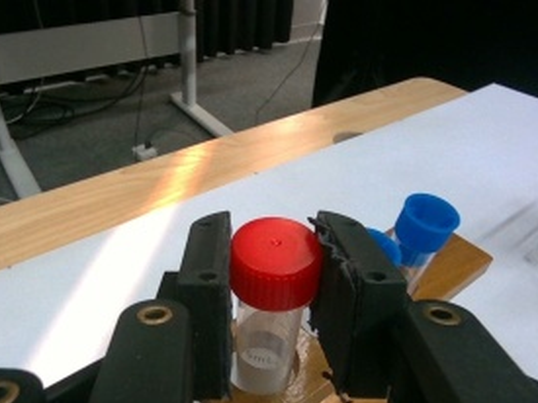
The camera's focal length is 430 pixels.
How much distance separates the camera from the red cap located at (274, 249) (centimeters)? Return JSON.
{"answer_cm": 9}
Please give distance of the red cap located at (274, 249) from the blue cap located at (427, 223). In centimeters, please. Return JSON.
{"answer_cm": 6}
